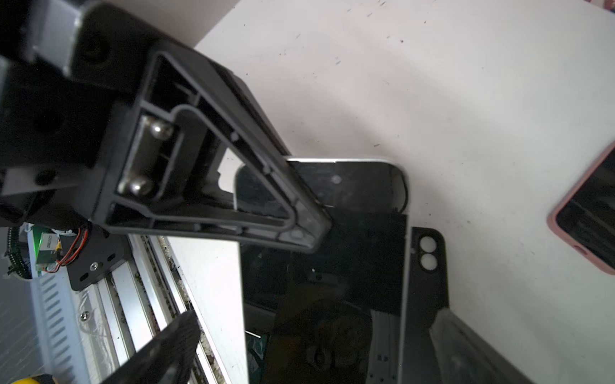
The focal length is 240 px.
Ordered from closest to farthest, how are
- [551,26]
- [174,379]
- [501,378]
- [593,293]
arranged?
[501,378] < [174,379] < [593,293] < [551,26]

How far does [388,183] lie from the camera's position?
8.6 cm

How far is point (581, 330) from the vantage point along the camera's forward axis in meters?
0.217

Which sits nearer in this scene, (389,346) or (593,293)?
(389,346)

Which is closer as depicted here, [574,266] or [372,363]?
[372,363]

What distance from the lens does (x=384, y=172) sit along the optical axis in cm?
8.5

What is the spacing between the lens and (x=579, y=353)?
21.2 cm

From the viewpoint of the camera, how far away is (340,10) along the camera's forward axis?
42.9cm

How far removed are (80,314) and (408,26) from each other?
0.593m

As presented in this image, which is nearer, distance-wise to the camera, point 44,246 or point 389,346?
point 389,346

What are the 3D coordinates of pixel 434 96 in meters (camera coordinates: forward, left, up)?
(0.333, -0.182, 0.128)

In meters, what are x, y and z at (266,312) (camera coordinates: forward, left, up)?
(0.106, 0.017, -0.049)

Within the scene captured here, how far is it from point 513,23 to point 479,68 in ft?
0.366

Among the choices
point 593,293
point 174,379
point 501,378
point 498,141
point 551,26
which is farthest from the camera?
point 551,26

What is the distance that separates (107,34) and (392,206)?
96 millimetres

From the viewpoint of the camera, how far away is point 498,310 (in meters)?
0.233

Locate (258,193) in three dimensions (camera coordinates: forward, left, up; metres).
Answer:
(0.098, 0.020, 0.000)

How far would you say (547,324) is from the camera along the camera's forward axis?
0.731ft

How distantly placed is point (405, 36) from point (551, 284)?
0.370 m

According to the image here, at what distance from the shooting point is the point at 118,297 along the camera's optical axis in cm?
30.4

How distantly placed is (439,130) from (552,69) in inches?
7.48

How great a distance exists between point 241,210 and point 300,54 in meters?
0.375

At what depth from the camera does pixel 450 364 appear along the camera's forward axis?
0.084 metres
